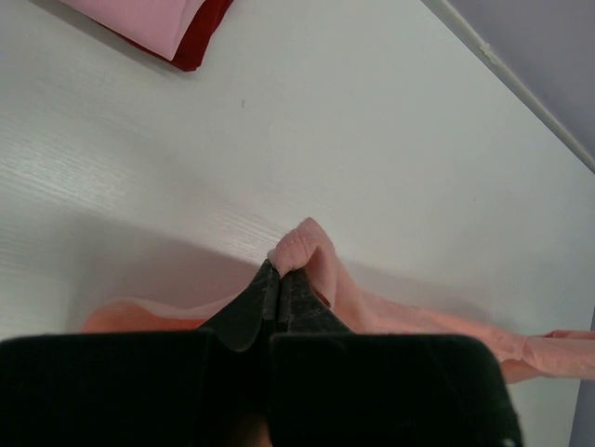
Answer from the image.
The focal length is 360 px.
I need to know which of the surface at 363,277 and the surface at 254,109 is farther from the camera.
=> the surface at 363,277
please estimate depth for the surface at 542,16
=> approximately 47.0 cm
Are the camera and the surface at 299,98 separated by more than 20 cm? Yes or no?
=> yes
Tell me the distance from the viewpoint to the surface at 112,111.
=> approximately 28.6 cm
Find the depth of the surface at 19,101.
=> approximately 25.7 cm
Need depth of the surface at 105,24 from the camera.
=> approximately 25.7 cm
